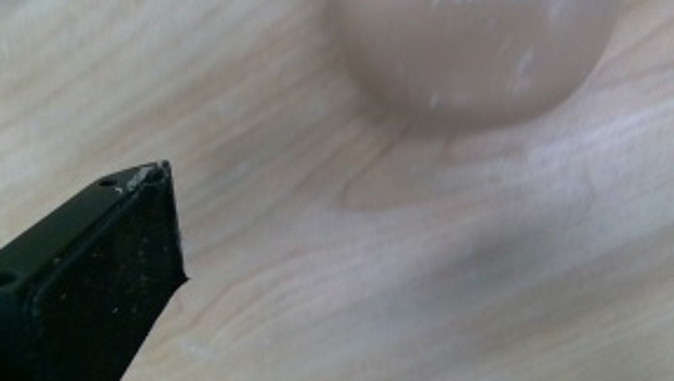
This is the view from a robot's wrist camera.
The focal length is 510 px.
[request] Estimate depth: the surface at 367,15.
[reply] Around 8.9 cm
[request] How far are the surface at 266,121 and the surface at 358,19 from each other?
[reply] Around 4.0 cm
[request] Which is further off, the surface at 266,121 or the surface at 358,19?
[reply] The surface at 266,121
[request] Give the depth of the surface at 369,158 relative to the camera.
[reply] Around 12.5 cm
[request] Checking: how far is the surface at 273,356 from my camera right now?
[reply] Around 15.3 cm
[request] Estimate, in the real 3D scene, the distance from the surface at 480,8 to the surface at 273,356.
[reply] Around 11.4 cm
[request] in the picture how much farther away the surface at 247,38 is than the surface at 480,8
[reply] Around 3.0 cm
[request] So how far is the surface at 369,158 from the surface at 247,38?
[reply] Around 4.0 cm
